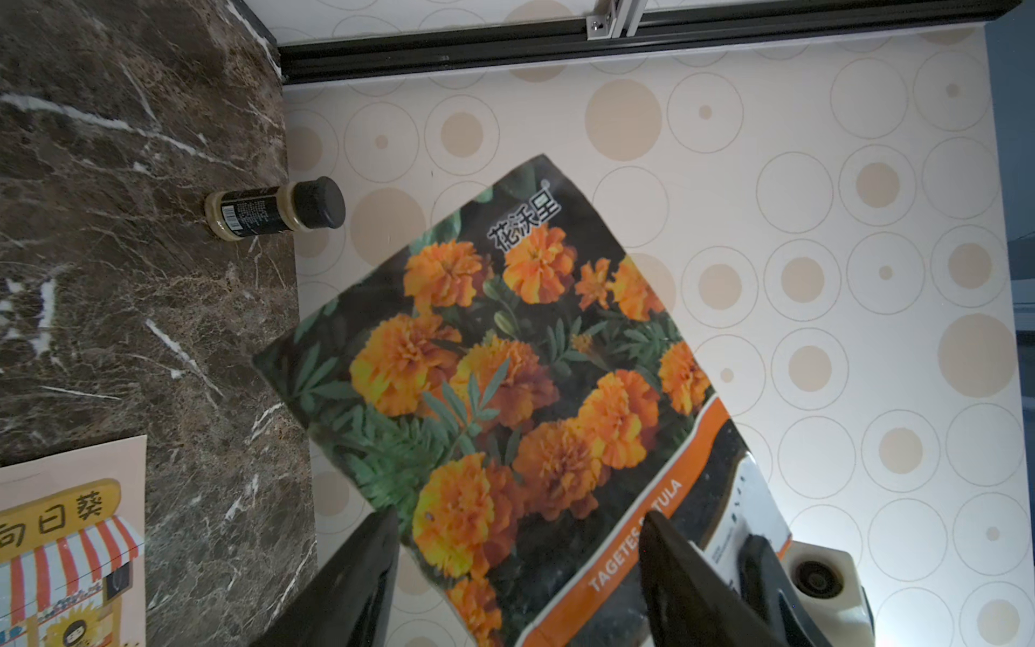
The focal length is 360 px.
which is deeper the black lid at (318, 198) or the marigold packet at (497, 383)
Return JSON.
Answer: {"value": "black lid"}
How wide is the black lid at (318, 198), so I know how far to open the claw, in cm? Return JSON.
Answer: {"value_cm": 4.0}
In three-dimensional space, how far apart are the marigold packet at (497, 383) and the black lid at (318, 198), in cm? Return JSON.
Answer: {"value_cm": 26.7}
